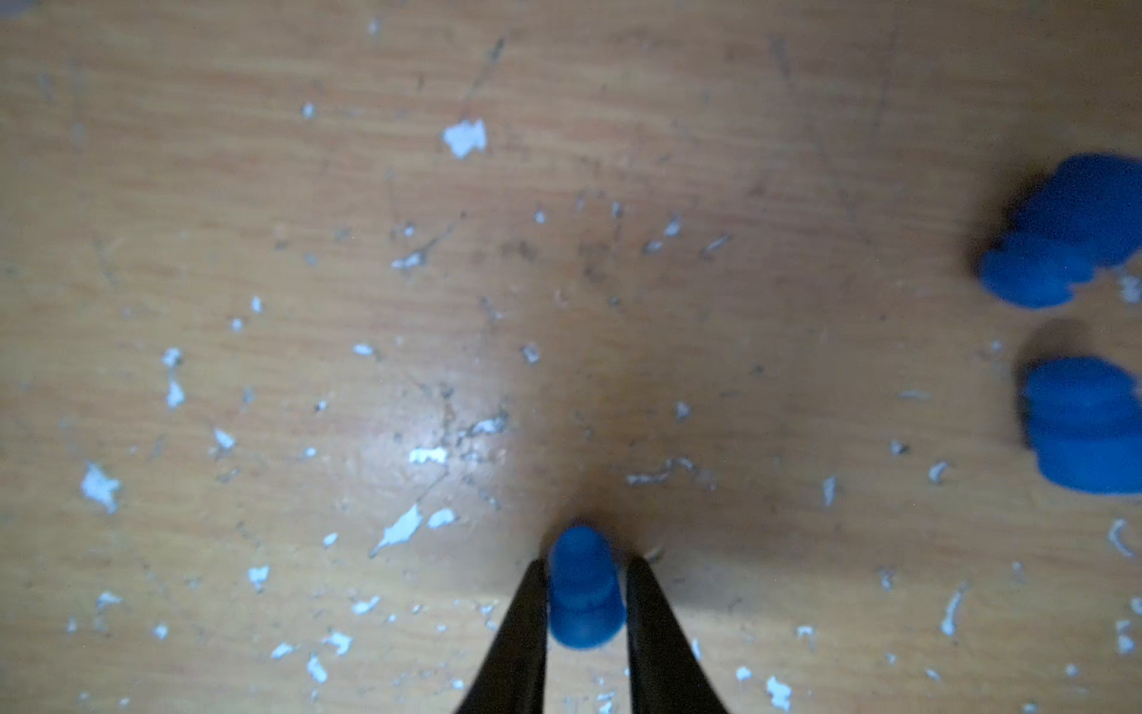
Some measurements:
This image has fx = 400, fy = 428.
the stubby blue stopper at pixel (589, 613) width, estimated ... 15mm.
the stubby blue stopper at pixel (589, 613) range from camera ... 82mm.
